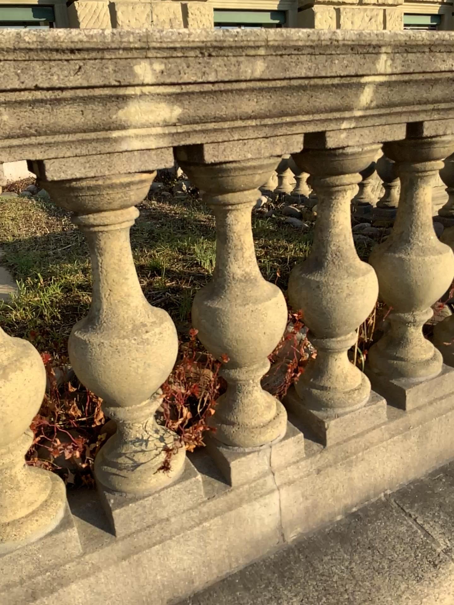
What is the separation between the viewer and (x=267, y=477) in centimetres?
110

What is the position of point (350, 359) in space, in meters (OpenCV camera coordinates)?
(0.33, 0.17, 1.34)

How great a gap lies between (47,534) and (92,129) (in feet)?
2.35

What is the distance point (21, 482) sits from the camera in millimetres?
892

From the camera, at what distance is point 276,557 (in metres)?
1.11

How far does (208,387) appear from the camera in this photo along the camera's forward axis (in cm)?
115

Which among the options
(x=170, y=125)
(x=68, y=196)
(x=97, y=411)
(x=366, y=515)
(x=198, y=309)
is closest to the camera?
(x=170, y=125)

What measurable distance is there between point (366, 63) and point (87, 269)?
62 cm

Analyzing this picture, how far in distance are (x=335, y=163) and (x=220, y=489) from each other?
727 millimetres

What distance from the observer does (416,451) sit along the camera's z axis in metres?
1.32

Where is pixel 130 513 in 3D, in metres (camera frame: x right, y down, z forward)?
(-0.19, 0.42, 0.96)

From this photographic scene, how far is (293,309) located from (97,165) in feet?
2.19

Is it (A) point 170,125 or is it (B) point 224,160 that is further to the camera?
(B) point 224,160

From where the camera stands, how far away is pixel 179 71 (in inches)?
27.4

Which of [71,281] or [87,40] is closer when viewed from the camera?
[87,40]

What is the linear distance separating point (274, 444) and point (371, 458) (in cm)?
32

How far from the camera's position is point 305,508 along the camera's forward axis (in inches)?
46.1

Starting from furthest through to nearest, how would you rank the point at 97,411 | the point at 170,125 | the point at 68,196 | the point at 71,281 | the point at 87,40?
the point at 71,281 → the point at 97,411 → the point at 68,196 → the point at 170,125 → the point at 87,40

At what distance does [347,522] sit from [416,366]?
43 centimetres

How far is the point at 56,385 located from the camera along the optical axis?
1241 mm

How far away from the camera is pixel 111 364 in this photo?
88cm

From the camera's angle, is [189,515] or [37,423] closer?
[189,515]

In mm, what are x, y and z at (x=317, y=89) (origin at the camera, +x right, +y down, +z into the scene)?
(154, -349, 840)
